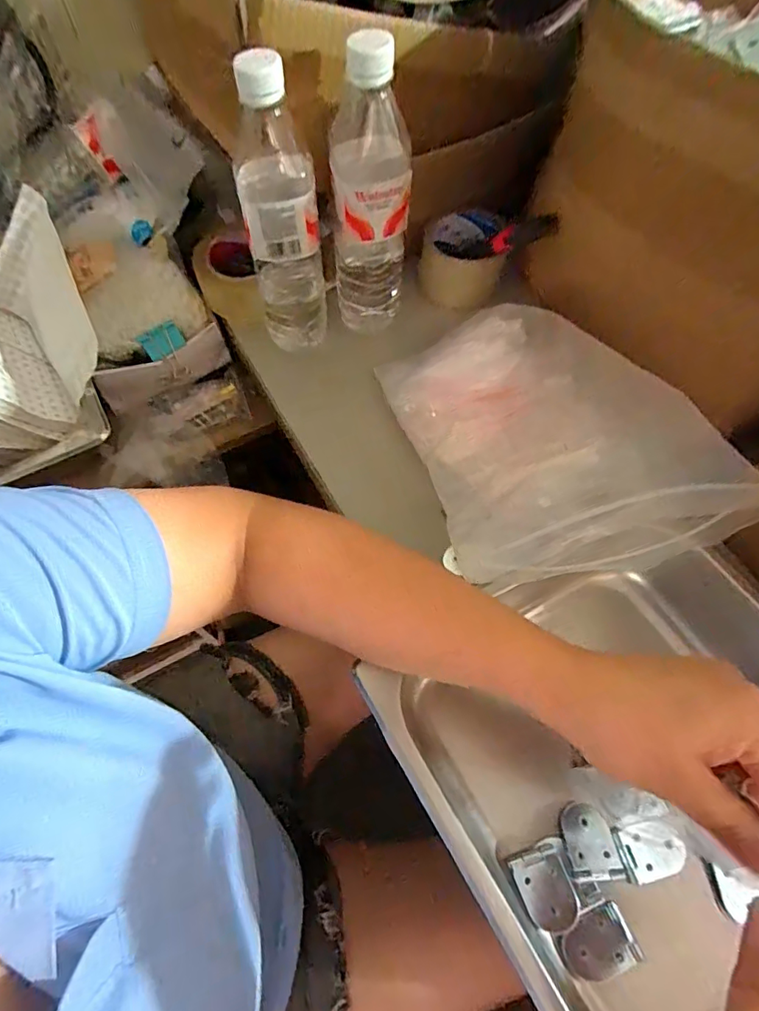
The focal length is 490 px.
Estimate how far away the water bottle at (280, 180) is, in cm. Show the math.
Endpoints: (255, 46), (301, 348)
Actual size ≈ 26.6 cm
Size in pixels = √((301 - 255)² + (348 - 46)²) = 305 px
Depth = focal length × actual size / size in pixels = 490 × 26.6 / 305 = 42.7 cm
